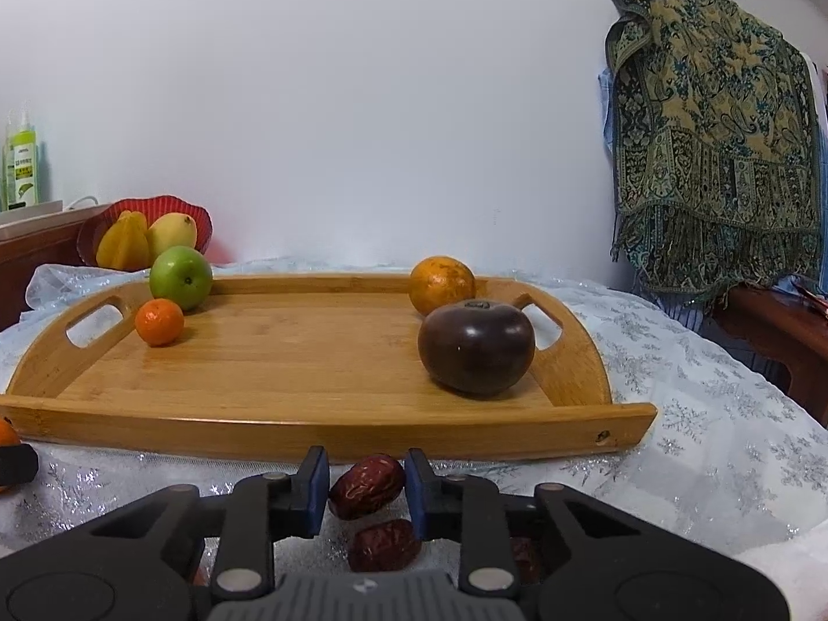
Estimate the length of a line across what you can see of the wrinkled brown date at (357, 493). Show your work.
Actual size ~ 2.7 cm
Edge pixels: (333, 512), (399, 463)
Apparent size = sqrt((399 - 333)**2 + (512 - 463)**2) = 82 px
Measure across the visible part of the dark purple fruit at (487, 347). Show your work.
Actual size ~ 6.4 cm
Edge pixels: (418, 347), (535, 347)
Apparent size = 535 - 418 = 117 px
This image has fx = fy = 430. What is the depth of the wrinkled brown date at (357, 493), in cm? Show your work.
Depth = focal length * actual size / apparent size = 430 * 2.7 / 82 = 14.2 cm
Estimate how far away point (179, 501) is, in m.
0.08
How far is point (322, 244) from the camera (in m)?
0.73
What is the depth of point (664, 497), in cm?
16.2
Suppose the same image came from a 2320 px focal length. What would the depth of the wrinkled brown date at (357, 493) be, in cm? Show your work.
Depth = focal length * actual size / apparent size = 2320 * 2.7 / 82 = 76.4 cm
